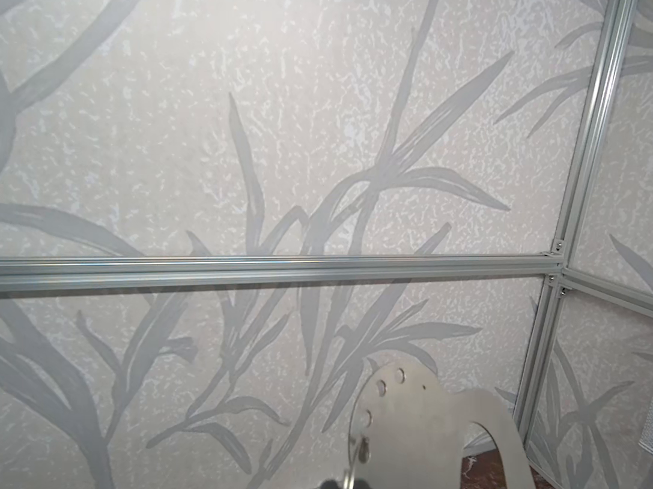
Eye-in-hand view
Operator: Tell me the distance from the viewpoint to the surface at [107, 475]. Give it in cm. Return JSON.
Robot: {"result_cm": 57.4}
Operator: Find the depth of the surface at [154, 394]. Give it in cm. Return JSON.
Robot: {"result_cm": 57.7}
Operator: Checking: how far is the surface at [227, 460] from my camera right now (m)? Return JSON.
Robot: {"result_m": 0.640}
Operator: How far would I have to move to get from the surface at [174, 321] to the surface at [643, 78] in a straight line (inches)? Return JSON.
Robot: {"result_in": 33.2}
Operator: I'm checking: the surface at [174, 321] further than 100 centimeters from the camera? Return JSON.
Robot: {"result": false}
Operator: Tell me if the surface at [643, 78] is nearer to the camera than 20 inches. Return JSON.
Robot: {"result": false}
